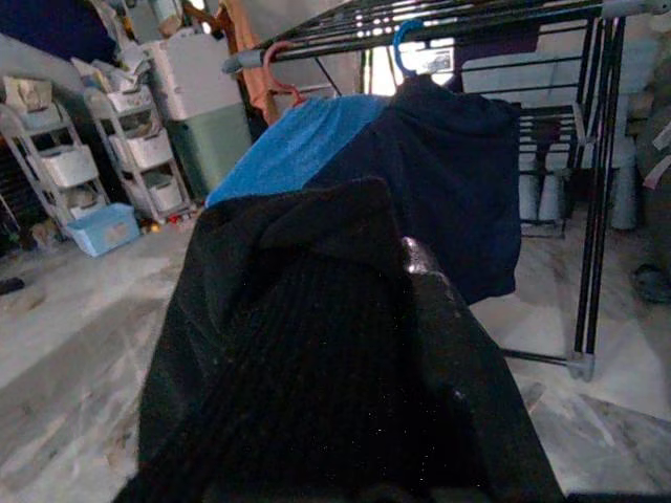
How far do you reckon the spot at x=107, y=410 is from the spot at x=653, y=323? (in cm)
149.2 centimetres
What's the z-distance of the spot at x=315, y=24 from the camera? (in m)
0.771 metres
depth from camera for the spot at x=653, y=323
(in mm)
1152 millimetres
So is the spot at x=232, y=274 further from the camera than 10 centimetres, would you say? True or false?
false
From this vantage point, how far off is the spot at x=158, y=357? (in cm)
10.5 centimetres
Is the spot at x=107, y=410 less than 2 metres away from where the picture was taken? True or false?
true
